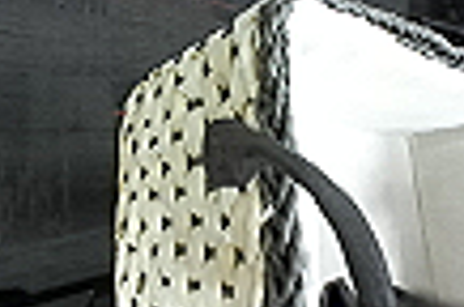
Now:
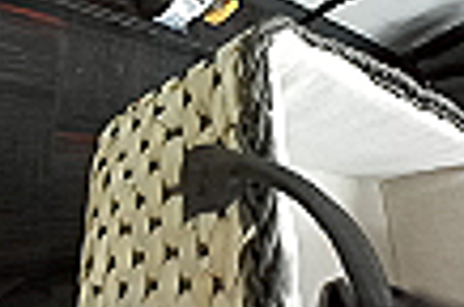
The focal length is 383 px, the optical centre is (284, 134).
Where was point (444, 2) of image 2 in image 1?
out of view
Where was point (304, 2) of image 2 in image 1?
out of view
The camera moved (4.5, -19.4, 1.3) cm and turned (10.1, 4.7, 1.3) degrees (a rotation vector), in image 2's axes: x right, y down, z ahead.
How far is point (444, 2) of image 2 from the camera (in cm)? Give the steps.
Match in image 1: out of view, so can't triangulate
Estimated depth ~ 169.3 cm
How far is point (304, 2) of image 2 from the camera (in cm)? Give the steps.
Match in image 1: out of view, so can't triangulate
Estimated depth ~ 159.9 cm
